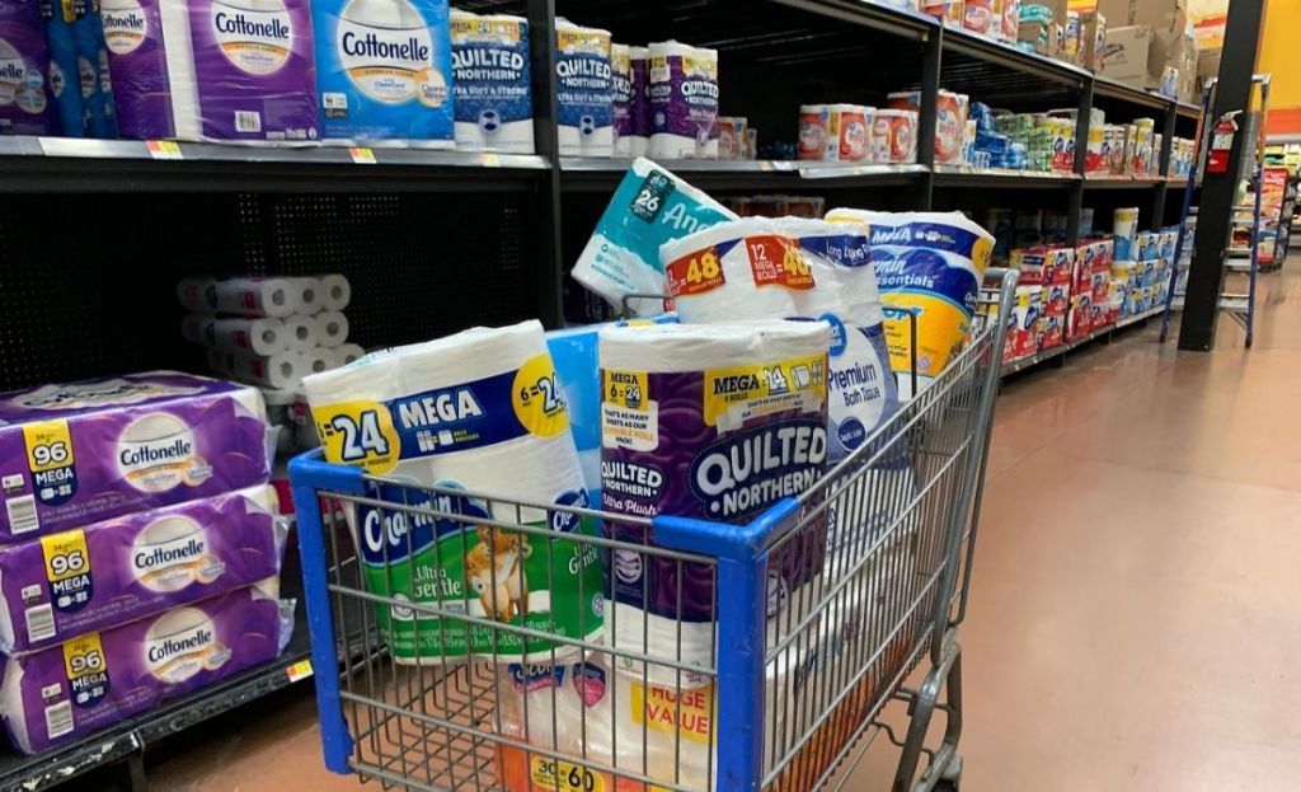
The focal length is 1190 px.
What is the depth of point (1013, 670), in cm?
243.8
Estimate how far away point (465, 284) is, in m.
3.21
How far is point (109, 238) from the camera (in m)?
2.49
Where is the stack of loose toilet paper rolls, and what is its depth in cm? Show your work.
Location: (272, 337)
Edge pixels: (186, 277), (318, 373)
Apparent size = √((318 − 186)² + (373 − 277)²) = 163 px
Real size ≈ 34.0 cm
Depth = focal length × real size ÷ apparent size = 1190 × 34.0 ÷ 163 = 248.2 cm
